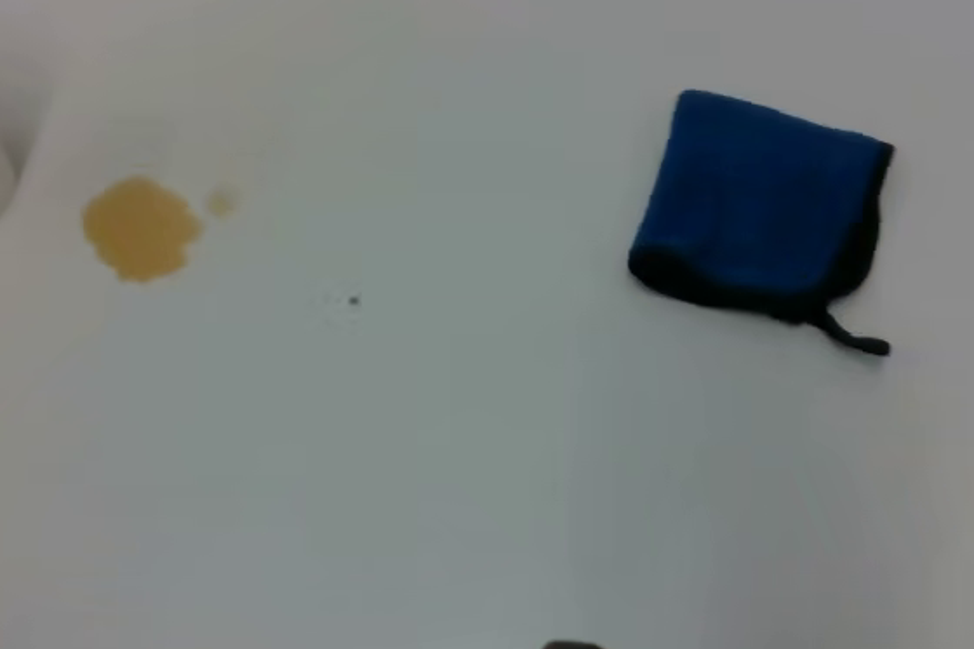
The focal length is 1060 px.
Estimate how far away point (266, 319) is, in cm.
54.2
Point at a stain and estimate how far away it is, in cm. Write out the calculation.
Position in the image: (141, 227)
Edges: (101, 257), (185, 201)
Apparent span = sqrt((185 - 101)^2 + (257 - 201)^2) = 101 px
Real span ≈ 5.4 cm
Depth = focal length * real span / apparent span = 1060 * 5.4 / 101 = 56.7 cm
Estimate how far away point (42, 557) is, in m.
0.499
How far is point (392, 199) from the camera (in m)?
0.566
